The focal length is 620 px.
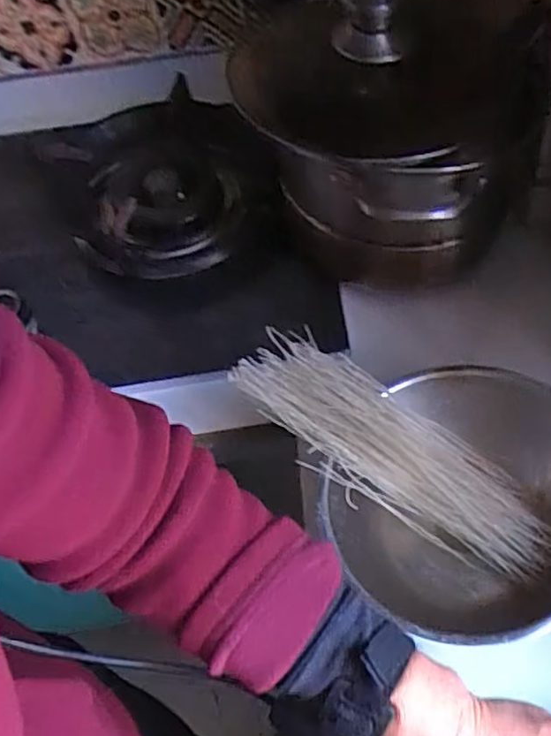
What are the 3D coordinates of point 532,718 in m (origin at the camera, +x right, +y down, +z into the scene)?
(0.146, 0.200, 0.308)

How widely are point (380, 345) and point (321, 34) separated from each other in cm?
31.4

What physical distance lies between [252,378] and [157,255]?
294 mm

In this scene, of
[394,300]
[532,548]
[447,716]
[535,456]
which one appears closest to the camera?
[447,716]

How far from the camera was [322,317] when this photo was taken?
0.69 meters

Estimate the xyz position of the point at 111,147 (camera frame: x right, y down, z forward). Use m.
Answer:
(-0.175, -0.240, 0.786)

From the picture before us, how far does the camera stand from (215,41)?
865mm

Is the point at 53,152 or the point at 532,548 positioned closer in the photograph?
the point at 532,548

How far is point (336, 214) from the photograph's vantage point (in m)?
0.57

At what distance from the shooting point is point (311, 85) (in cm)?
74.8

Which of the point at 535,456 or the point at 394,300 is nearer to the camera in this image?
the point at 535,456

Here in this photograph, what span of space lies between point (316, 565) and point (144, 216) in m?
0.51

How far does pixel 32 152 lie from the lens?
79.9cm

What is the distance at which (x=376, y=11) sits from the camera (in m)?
0.51

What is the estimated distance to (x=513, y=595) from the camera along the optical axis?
0.43 metres

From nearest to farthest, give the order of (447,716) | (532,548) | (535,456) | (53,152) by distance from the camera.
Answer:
(447,716)
(532,548)
(535,456)
(53,152)

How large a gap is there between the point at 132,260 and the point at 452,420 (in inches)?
15.94

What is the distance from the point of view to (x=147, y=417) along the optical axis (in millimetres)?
318

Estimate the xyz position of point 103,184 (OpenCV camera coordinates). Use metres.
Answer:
(-0.183, -0.197, 0.775)

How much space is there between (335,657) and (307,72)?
25.19 inches

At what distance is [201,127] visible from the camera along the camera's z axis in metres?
0.78

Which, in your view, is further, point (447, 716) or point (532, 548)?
point (532, 548)

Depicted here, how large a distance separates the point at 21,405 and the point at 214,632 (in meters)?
0.14
